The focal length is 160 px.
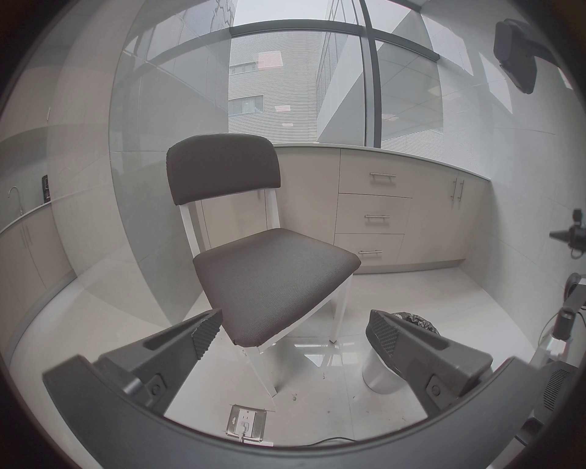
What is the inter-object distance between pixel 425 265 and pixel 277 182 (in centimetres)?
124.8

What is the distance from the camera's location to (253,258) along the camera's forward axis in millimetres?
418

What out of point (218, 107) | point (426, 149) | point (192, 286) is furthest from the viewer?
point (426, 149)

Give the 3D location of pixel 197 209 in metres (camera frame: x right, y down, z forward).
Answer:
(-0.556, -0.156, 0.827)

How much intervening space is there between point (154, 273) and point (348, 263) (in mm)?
734

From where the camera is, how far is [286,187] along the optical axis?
2.544ft

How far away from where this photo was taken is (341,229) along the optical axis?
85.5cm

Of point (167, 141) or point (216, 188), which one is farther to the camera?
point (167, 141)

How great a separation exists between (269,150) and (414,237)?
0.967 m

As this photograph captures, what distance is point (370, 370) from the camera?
0.460 meters

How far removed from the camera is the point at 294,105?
1.026m

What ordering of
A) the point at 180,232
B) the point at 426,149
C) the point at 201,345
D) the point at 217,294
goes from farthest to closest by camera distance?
the point at 426,149 → the point at 180,232 → the point at 217,294 → the point at 201,345

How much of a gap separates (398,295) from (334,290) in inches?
30.60

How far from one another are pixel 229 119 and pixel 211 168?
1.067 m

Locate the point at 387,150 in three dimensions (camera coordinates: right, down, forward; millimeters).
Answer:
(476, -427, 663)

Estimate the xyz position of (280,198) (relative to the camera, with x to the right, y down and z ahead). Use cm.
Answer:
(-6.2, -19.3, 80.0)

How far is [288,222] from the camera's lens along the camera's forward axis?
0.852 m

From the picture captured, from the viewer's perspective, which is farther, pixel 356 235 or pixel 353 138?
pixel 353 138

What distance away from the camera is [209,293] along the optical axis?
11.26 inches

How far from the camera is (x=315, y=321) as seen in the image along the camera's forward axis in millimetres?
710

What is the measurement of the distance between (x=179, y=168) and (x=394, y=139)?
56.26 inches

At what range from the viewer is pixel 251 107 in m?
1.045

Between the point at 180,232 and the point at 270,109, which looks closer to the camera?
the point at 180,232
